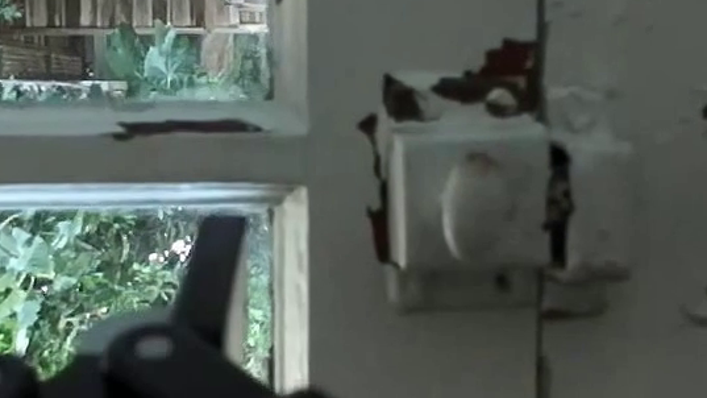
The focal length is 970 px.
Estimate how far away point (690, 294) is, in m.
0.201
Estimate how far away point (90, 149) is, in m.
0.192
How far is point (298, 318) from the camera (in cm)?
20.3
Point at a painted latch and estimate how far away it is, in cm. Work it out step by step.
Location: (503, 215)
Edge pixels: (489, 55), (514, 306)
Span in the image = sqrt((514 - 489)^2 + (306 - 55)^2) = 252 px
Physical span: about 5.1 cm
Depth = focal length * physical span / span in the image = 970 * 5.1 / 252 = 19.6 cm
